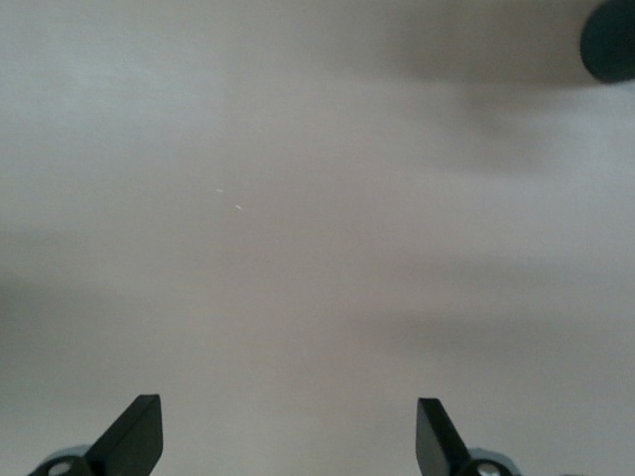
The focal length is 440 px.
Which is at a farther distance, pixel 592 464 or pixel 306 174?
pixel 592 464

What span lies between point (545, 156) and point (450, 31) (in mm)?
188

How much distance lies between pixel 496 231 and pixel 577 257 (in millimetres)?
114

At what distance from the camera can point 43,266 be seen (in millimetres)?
548

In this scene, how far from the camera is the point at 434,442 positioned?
0.398ft

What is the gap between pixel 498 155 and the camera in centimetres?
52.7

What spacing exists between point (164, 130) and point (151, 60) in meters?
0.079

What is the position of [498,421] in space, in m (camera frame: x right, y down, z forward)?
(0.254, 0.258, 0.596)

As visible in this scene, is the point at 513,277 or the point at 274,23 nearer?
the point at 274,23

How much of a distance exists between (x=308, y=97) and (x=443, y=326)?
0.336 metres

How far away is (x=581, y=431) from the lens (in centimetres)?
60.1

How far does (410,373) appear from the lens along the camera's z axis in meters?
0.581

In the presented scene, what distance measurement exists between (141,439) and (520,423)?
61.1 cm

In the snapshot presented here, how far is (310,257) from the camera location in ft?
1.801

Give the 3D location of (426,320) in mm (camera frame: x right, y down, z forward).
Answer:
(143, 109, 567)

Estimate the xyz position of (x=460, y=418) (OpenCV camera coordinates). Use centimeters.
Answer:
(19.9, 25.2, 59.5)

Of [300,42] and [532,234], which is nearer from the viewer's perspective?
[300,42]

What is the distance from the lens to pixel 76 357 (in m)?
0.573

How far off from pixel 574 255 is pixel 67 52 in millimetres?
660

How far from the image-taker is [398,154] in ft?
1.723

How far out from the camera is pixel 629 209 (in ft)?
1.773
